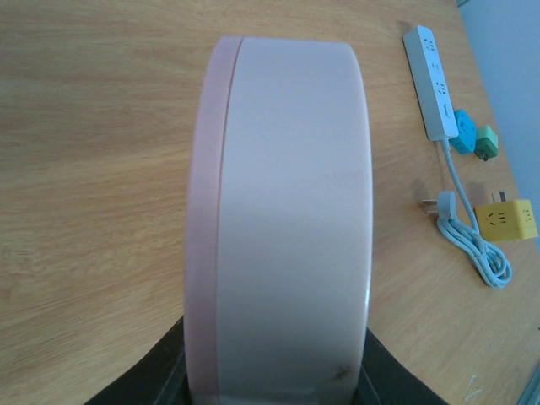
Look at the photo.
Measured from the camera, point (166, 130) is 10 inches away.
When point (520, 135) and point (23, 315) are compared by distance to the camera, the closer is point (23, 315).
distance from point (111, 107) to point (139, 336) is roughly 6 inches
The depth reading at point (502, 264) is 19 inches.
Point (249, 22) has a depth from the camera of 13 inches.
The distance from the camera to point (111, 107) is 9 inches.
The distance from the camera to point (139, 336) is 9 inches.
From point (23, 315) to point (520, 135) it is 33 inches.
